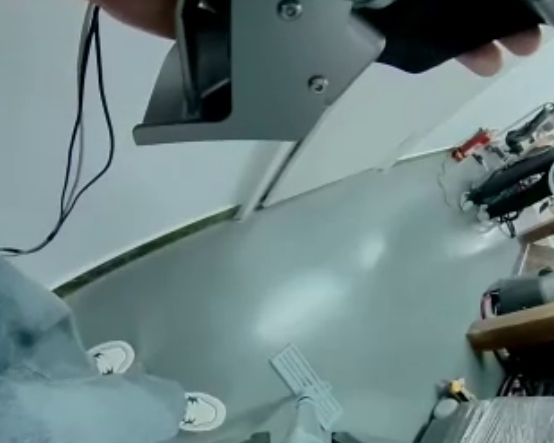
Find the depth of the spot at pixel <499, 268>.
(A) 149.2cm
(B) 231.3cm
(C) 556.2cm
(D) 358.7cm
B
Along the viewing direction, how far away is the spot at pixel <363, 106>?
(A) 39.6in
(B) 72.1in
A
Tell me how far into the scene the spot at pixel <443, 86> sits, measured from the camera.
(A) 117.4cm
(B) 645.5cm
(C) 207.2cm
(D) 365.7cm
A
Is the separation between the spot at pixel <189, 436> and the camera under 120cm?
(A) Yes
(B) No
A
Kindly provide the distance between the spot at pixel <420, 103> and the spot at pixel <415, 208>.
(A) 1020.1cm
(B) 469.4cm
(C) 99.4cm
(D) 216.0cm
C
